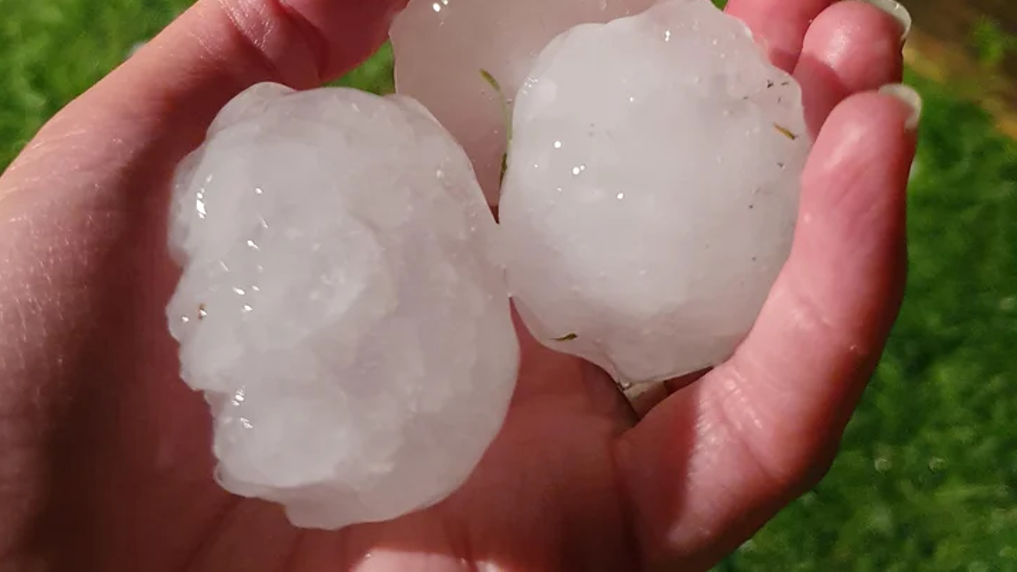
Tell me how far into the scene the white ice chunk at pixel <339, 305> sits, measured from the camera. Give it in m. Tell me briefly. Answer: 0.212 meters.
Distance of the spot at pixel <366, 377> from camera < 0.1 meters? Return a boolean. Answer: False
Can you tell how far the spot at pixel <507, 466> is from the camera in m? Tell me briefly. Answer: The camera is 0.232 meters from the spot at pixel <507, 466>.
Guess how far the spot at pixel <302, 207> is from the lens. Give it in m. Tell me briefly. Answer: About 0.217 meters.
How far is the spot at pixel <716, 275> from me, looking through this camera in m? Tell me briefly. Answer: I'd estimate 0.222 meters.
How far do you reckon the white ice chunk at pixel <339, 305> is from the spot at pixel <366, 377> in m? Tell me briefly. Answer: approx 0.010 meters
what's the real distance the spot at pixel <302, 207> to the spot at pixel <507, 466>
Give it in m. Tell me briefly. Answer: Around 0.050 meters.
